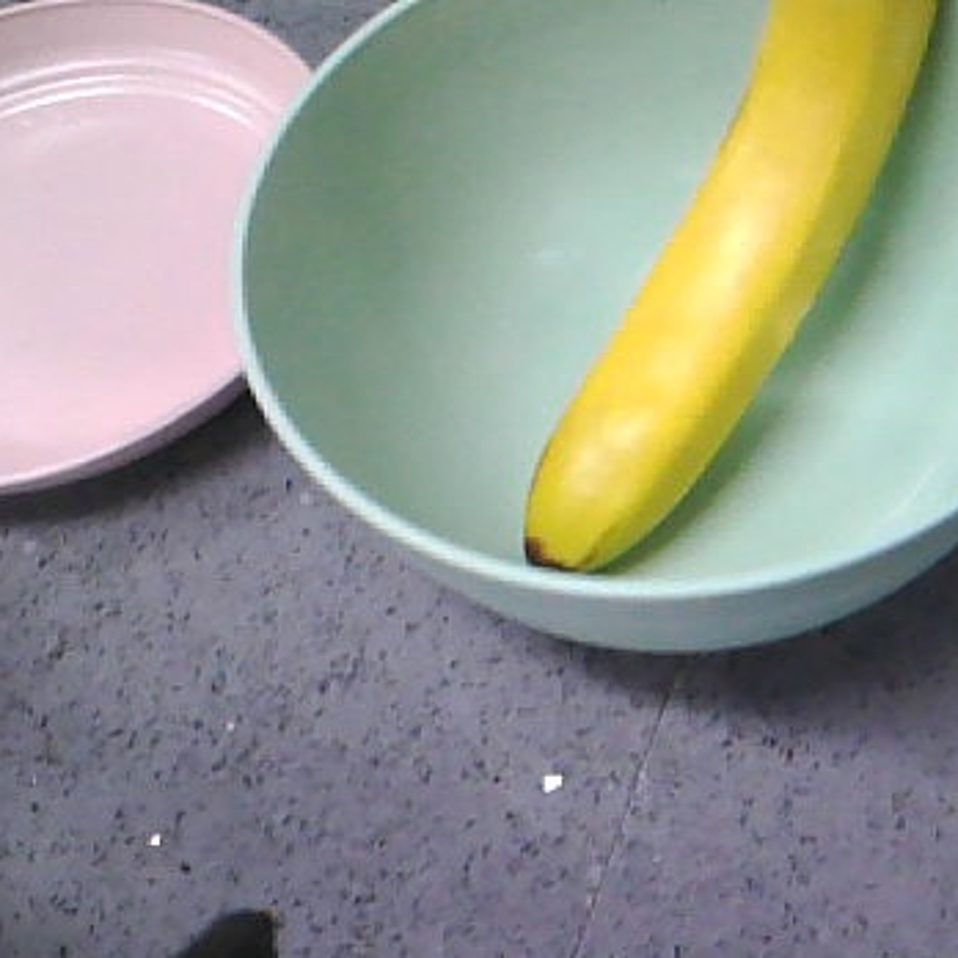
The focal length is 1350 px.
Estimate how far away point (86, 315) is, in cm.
42.5
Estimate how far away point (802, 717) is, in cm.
34.5
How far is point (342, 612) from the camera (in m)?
0.372
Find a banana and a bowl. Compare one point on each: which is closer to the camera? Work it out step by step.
Banana: pixel (730, 287), depth ≈ 33.3 cm
Bowl: pixel (474, 185), depth ≈ 37.1 cm
Compare the depths: 33.3 < 37.1
Closer: banana
